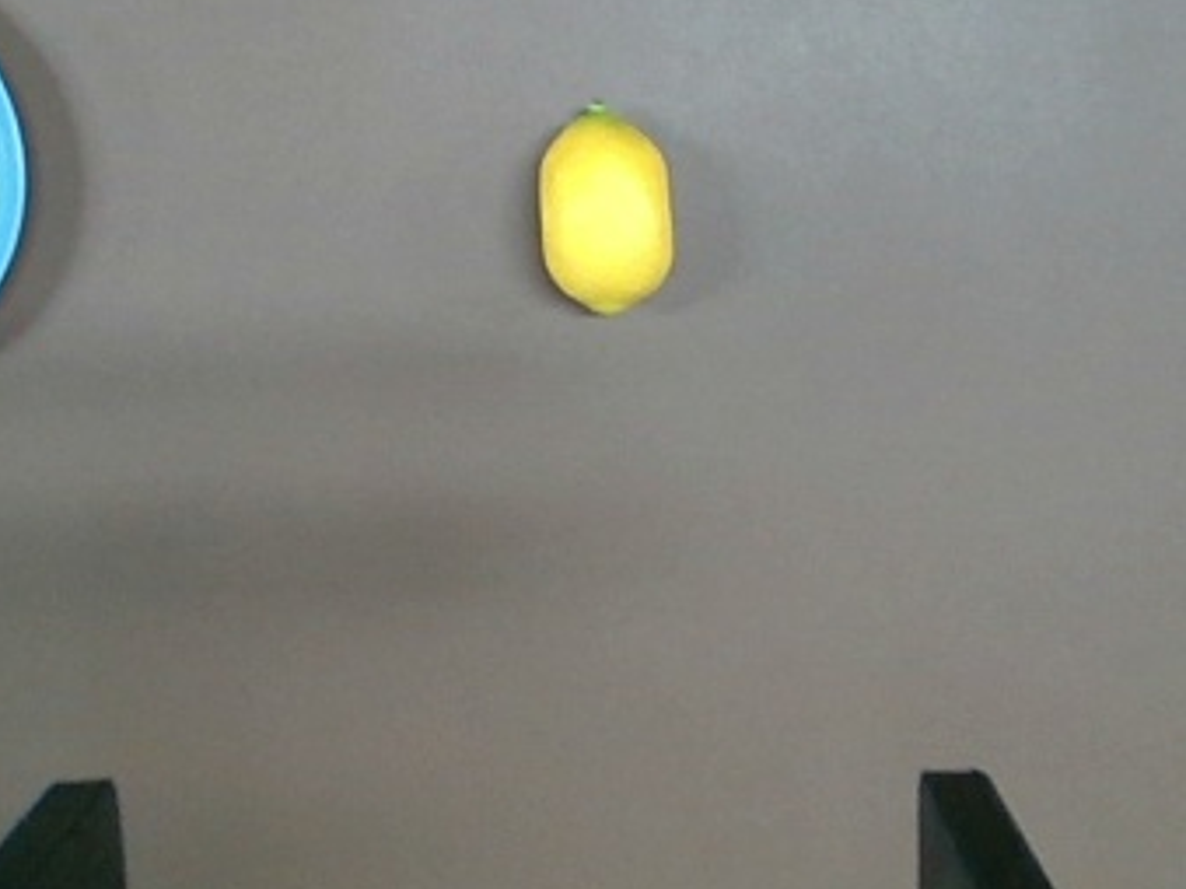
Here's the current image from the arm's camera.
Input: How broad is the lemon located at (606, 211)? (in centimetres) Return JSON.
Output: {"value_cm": 5.9}
